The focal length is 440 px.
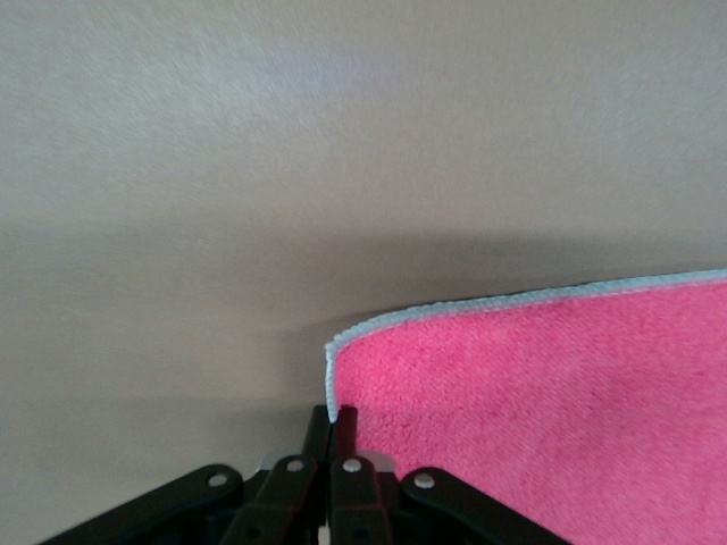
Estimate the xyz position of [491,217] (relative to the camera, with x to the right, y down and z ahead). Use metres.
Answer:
(0.046, -0.021, 0.160)

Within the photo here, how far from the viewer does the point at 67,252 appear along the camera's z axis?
16.2 cm

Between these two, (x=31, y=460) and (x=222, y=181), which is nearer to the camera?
(x=222, y=181)

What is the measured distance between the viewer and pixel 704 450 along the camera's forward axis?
17.8cm

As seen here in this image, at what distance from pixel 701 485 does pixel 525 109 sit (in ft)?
0.559

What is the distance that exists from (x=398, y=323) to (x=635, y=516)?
0.438 feet

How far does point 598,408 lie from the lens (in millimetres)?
172

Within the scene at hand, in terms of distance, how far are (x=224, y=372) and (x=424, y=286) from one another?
85mm

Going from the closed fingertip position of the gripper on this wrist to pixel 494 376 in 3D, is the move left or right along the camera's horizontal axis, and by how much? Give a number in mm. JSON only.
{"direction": "right", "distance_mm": 59}

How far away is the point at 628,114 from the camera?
154 millimetres

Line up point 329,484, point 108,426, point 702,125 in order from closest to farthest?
point 329,484
point 702,125
point 108,426

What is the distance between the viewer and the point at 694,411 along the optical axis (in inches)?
6.87

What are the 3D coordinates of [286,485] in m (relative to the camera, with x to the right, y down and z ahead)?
(-0.020, 0.053, 0.109)

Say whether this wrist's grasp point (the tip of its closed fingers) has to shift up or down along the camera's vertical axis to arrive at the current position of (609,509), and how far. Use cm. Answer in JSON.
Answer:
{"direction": "down", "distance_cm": 3.8}

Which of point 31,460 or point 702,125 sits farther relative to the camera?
point 31,460

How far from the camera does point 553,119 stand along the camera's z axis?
15.4 cm

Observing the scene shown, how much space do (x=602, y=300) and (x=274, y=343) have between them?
0.412 feet

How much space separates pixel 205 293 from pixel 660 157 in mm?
174

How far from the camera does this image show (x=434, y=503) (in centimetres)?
10.1

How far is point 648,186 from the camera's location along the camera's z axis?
0.159 metres

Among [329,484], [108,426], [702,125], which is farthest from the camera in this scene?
[108,426]

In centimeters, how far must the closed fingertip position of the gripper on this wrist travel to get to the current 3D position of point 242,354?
4.7

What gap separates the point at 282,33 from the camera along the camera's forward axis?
14.8 cm

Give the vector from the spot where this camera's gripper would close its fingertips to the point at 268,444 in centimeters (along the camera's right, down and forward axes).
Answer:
(-2.9, 0.9, 1.4)

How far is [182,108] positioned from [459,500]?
0.488 ft

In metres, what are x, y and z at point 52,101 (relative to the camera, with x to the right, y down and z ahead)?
(-0.109, -0.060, 0.151)

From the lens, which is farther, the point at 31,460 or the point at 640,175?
the point at 31,460
